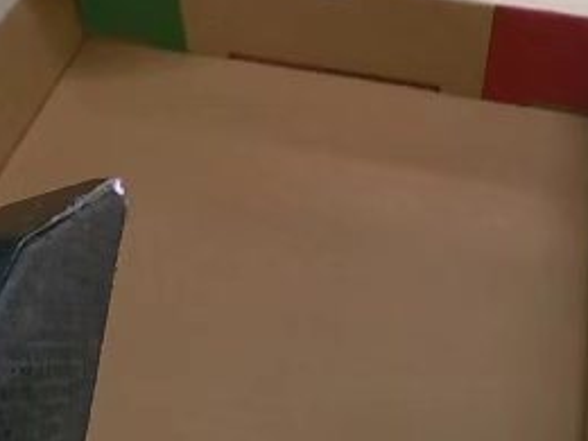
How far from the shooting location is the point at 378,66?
33.7 centimetres

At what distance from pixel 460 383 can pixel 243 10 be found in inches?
6.21

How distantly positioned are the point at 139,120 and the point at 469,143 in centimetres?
12.3

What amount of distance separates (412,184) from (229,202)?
2.54 inches

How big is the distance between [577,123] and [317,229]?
0.107 m

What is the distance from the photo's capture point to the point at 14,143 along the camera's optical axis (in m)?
0.330

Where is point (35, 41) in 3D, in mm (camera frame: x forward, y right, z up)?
(330, -95, 66)

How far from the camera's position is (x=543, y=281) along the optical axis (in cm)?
28.8

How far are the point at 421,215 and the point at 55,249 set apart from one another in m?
0.234

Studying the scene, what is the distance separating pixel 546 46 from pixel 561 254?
7.5 centimetres

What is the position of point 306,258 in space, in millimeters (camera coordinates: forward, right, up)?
(300, 4, -12)

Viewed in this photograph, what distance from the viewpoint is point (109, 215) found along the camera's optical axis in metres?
0.098

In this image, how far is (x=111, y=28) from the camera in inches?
14.05

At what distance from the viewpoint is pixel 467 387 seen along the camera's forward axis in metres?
0.269

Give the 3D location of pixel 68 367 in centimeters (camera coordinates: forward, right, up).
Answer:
(8.4, -2.0, -1.3)

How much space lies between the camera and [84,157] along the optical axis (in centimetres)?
32.6

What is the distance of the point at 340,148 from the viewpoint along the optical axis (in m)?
0.326

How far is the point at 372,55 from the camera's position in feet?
1.091
